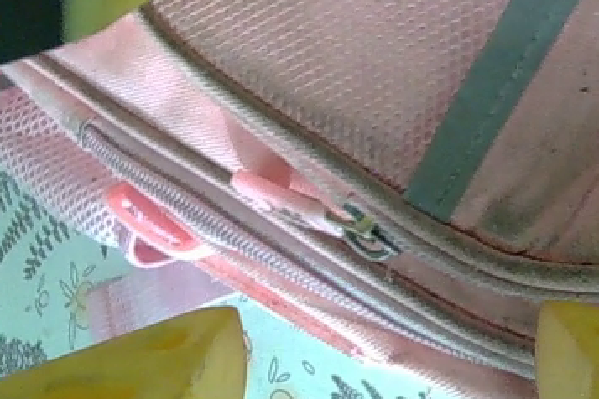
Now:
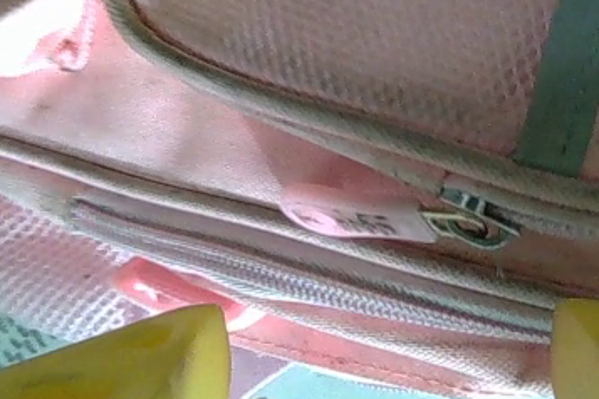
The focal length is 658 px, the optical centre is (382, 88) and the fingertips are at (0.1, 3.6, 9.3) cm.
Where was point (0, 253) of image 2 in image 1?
[30, 142]
